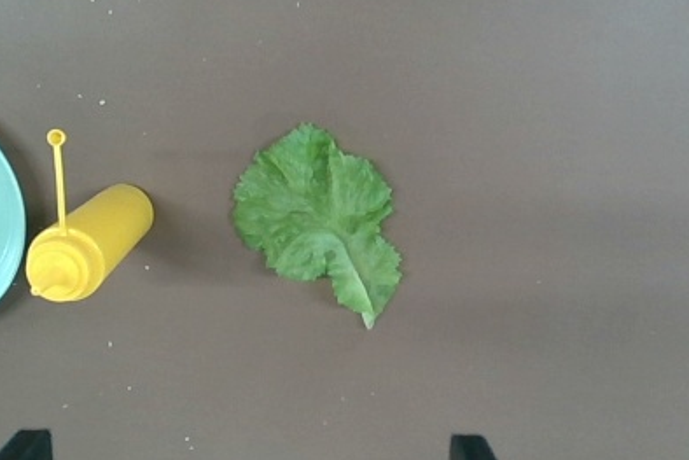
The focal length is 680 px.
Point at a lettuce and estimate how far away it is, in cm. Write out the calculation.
Pixel: (310, 202)
Edge pixels: (249, 167), (398, 266)
Size in pixels = √((398 - 249)² + (266 - 167)²) = 179 px
Physical size ≈ 14.3 cm
Depth = focal length × physical size / size in pixels = 680 × 14.3 / 179 = 54.3 cm
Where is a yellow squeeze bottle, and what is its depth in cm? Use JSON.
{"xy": [74, 254], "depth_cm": 39.8}
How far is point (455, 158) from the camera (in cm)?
53.3
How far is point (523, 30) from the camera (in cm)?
51.1
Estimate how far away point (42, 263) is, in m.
0.396
